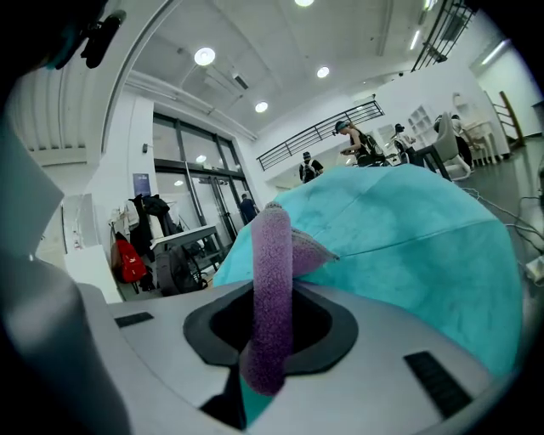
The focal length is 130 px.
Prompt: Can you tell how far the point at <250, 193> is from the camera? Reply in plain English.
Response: It's about 5.18m away.

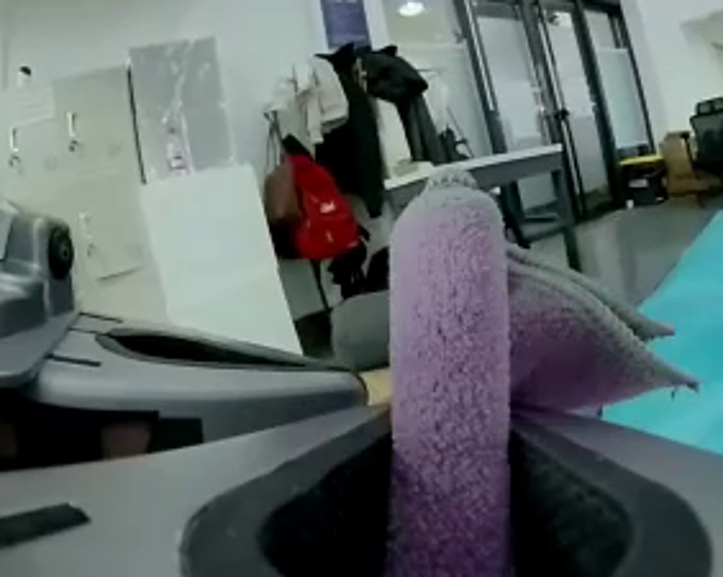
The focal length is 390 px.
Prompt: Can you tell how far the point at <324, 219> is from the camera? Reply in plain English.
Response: It's about 1.86m away.

